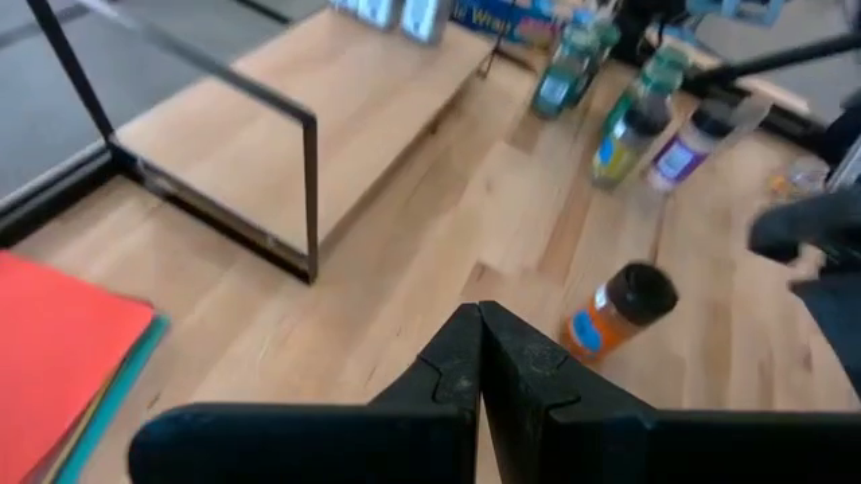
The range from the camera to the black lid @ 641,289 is 0.31 m.
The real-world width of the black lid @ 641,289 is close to 0.05 m.
